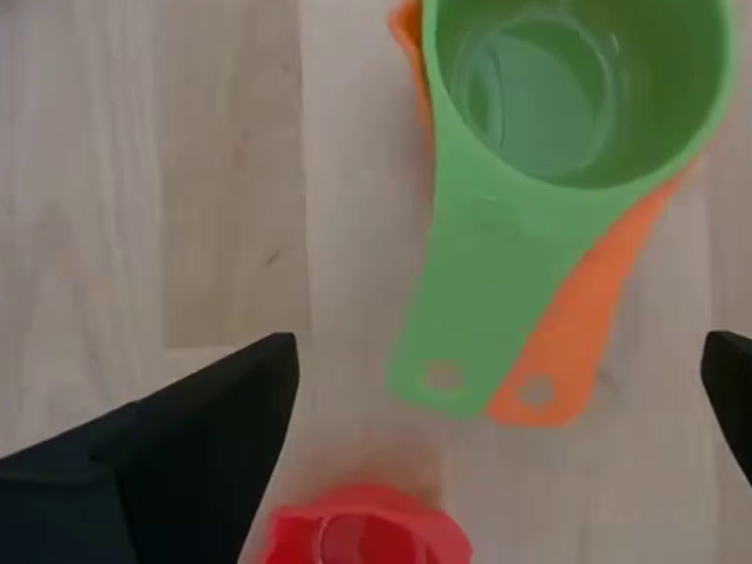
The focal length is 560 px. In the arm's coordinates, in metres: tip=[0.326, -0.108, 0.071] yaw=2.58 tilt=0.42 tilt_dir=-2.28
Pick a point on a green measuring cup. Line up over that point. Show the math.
Green measuring cup: pixel (576, 36)
Going straight down, the gripper lands at: (482, 343)
Error right in the image ≈ 0.033 m
Error up in the image ≈ 0.090 m
Image right, in the arm's axes = (cos(yaw), sin(yaw)) = (cos(2.58), sin(2.58)) = (-0.846, 0.533)
Image up, in the arm's axes = (-sin(yaw), cos(yaw)) = (-0.533, -0.846)
Move = error right × image right + error up × image up = 0.033 × (-0.846, 0.533) + 0.090 × (-0.533, -0.846) = (-0.076, -0.059) m
New position = tip + move = (0.326, -0.108) + (-0.076, -0.059) = (0.250, -0.167) m
Length of the move = √((-0.076)² + (-0.059)²) = 0.096 m
Already lined up (within 0.02 m)? 0.096 ≥ 0.02, so no
